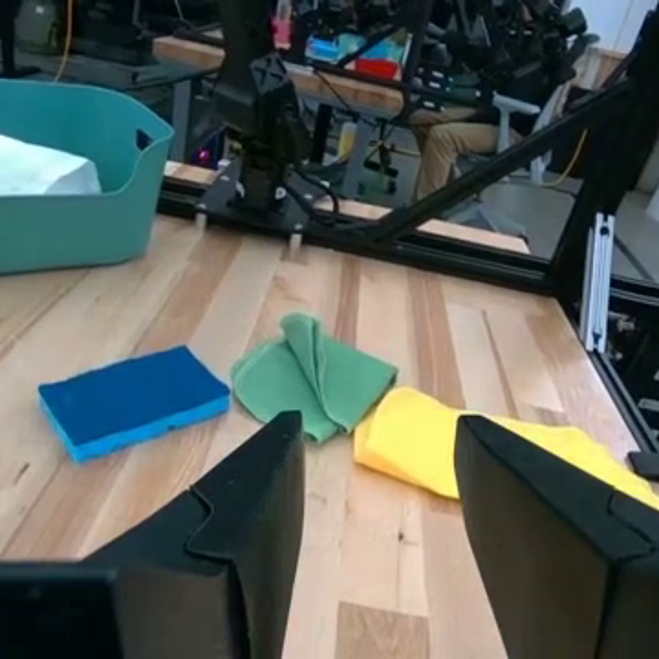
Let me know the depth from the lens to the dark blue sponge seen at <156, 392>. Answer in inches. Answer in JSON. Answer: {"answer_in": 15.9}
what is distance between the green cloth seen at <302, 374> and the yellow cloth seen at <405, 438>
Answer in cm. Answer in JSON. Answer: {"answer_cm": 9.7}
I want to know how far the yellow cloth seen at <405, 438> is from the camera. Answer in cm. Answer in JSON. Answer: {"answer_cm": 42.6}
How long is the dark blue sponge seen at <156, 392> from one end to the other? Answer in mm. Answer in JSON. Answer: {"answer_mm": 110}
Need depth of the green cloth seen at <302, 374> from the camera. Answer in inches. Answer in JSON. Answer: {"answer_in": 18.4}
